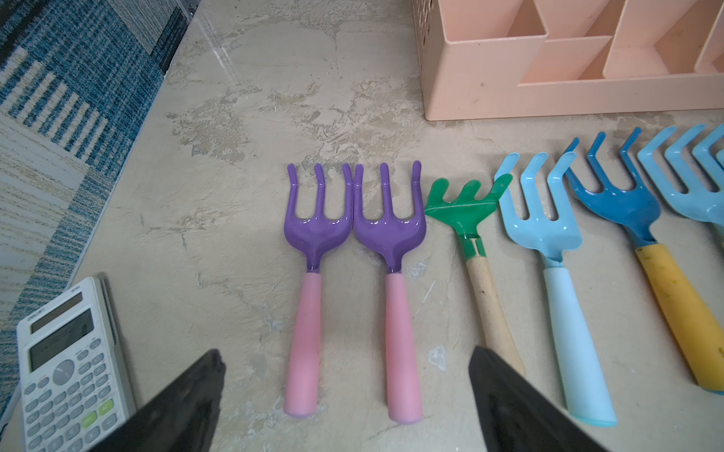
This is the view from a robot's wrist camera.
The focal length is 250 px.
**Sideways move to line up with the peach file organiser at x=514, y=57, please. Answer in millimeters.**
Around 145 mm right.

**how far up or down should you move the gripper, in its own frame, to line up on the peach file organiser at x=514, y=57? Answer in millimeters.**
The gripper should go 107 mm up.

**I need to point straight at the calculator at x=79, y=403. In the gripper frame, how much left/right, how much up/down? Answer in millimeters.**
You'd move 226 mm left and 135 mm down.

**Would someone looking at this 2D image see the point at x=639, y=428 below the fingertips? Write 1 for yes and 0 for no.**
1.

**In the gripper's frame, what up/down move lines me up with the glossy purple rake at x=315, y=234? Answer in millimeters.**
It's 40 mm down in the gripper's frame.

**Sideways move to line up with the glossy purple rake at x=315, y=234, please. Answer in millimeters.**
Around 37 mm left.

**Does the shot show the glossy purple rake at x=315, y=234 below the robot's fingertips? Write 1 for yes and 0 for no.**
0.

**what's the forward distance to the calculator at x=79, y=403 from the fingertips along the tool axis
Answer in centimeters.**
Around 6.0 cm to go.

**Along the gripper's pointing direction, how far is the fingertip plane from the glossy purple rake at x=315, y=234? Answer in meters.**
Around 0.161 m to go.

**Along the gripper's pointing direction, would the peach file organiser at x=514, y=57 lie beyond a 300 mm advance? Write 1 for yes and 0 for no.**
0

